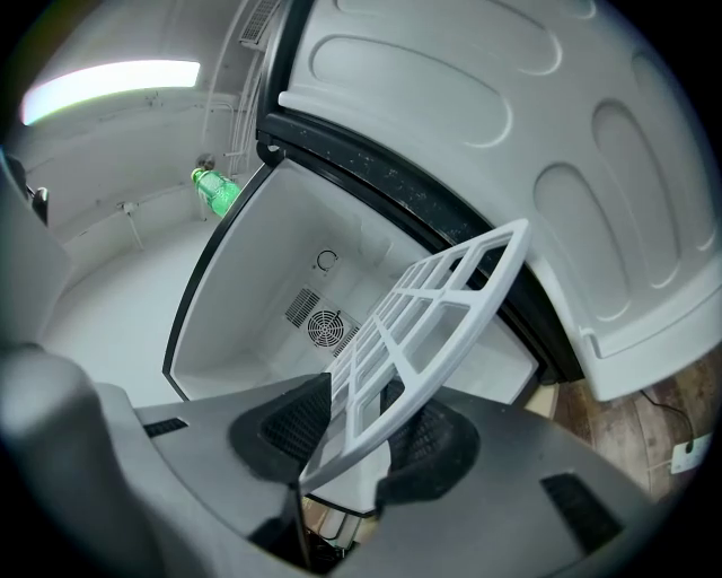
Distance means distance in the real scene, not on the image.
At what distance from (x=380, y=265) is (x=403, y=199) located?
7.71 inches

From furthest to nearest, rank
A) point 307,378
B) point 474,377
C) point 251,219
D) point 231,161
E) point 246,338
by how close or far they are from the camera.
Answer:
point 231,161 > point 246,338 > point 474,377 > point 251,219 > point 307,378

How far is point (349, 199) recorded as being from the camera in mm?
163

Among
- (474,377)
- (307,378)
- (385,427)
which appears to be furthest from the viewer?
(474,377)

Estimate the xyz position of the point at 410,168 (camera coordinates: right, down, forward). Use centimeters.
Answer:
(3.2, -7.4, 9.0)

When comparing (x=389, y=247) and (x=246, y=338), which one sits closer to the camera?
(x=389, y=247)

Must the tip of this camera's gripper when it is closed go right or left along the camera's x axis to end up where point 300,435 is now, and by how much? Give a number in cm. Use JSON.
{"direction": "left", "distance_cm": 2.4}

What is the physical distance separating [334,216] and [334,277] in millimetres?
172

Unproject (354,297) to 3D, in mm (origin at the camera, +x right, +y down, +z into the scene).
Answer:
(-6, 19, 368)

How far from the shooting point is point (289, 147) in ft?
0.417

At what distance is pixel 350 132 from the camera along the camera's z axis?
0.090 m

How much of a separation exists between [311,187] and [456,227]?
161 millimetres

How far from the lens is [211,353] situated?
9.65 inches

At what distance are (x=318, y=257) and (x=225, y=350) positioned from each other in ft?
0.919

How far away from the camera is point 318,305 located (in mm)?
374

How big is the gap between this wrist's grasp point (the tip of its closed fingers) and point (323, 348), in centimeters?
28.5

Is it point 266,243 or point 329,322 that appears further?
point 329,322

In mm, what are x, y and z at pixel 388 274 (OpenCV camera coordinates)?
(62, -28, 335)

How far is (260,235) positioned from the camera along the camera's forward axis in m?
0.210

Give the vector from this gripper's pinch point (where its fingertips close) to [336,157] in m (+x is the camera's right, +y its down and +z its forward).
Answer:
(-0.009, -0.152, 0.002)

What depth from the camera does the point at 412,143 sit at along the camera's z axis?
0.257ft

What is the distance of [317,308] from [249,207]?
0.252m

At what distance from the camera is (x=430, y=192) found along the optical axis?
0.307 feet

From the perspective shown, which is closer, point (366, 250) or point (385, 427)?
point (385, 427)

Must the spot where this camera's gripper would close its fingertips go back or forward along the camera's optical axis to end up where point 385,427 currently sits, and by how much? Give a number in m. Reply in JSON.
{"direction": "back", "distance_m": 0.039}

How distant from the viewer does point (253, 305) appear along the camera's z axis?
0.303 metres

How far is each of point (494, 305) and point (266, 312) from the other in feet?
1.354
